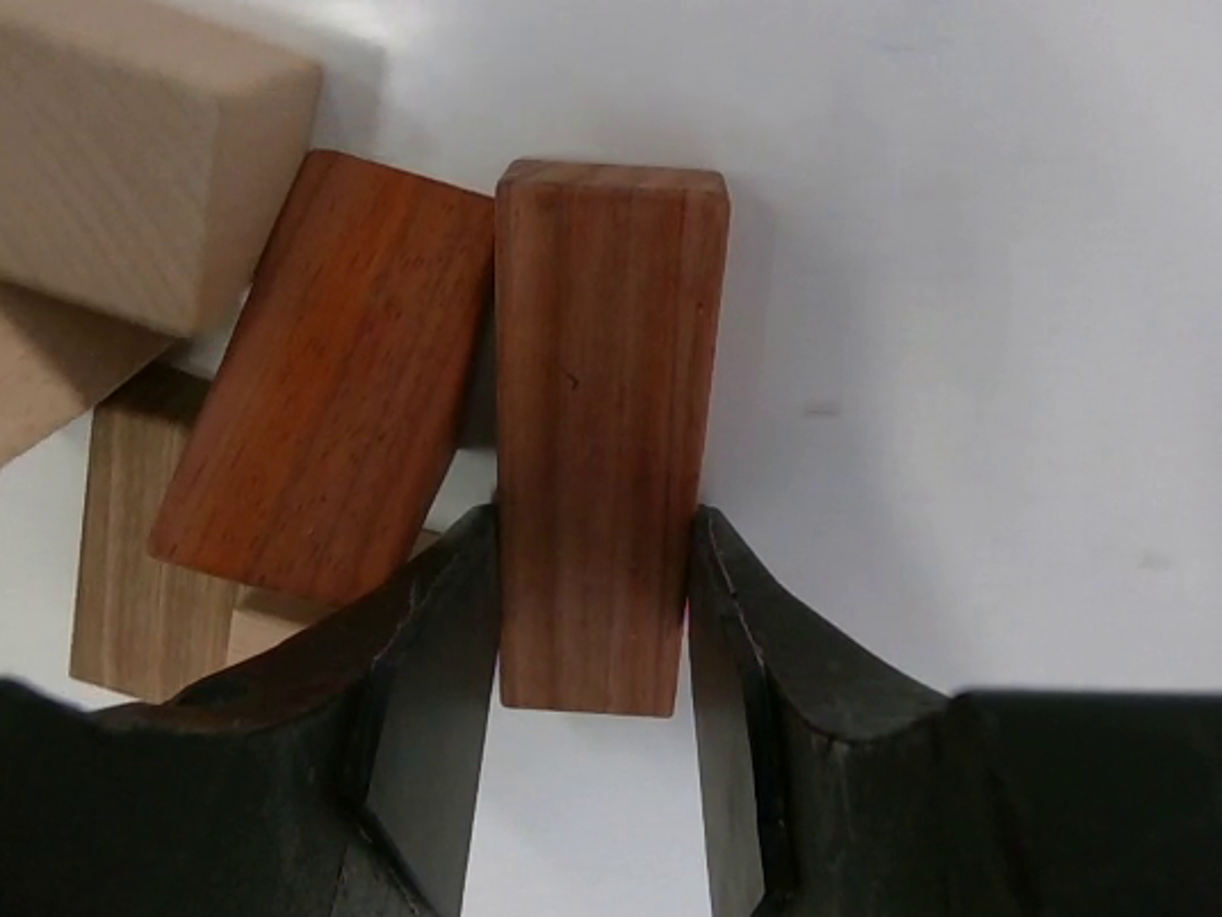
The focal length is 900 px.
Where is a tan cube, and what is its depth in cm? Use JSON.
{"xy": [131, 135], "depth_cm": 10.1}
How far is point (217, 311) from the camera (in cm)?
11.6
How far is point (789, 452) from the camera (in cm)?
14.5
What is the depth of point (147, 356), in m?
0.127
